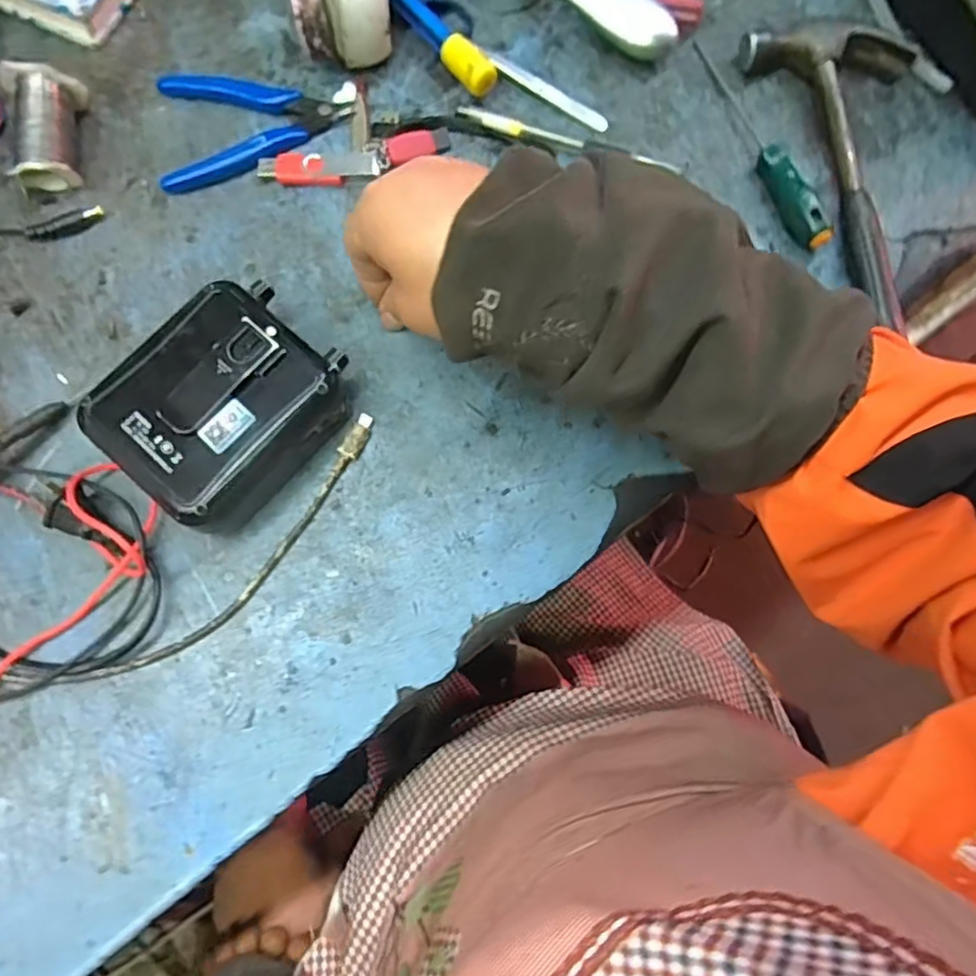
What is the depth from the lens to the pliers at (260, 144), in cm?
40.0
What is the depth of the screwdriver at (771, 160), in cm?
39.7
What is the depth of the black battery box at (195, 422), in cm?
34.0
